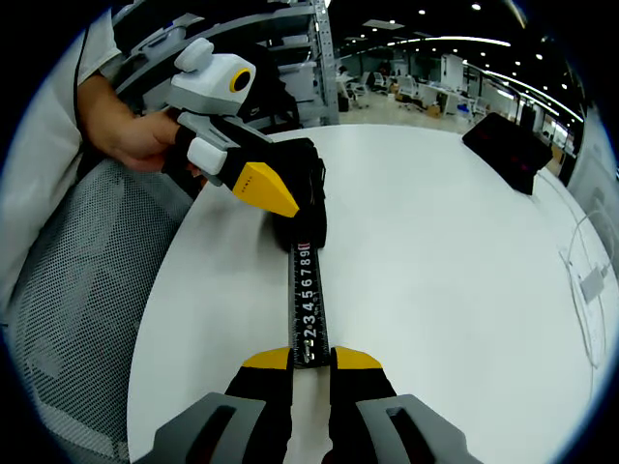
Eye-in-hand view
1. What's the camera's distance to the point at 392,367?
Roughly 11.5cm
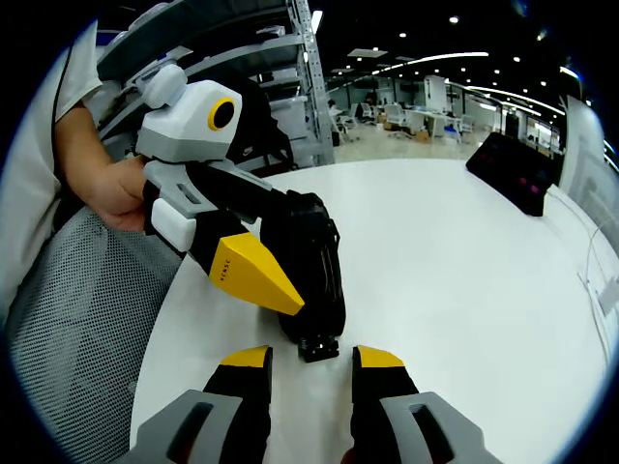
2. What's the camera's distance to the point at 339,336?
Roughly 14.2cm
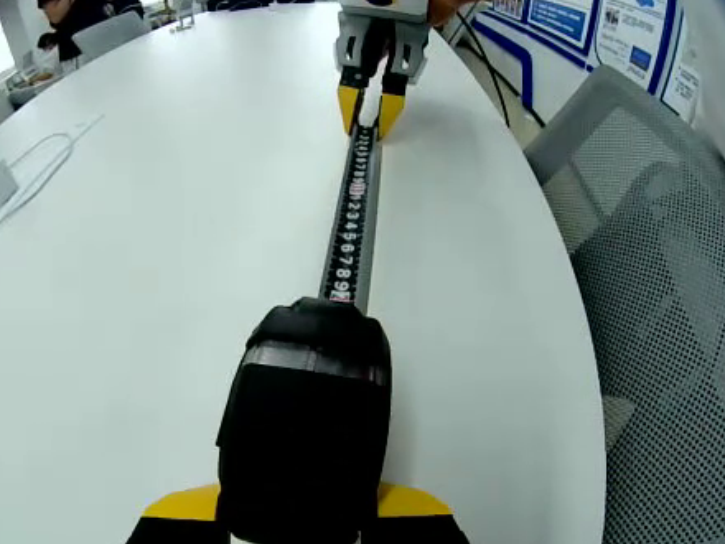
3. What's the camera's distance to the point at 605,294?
Roughly 24.9cm
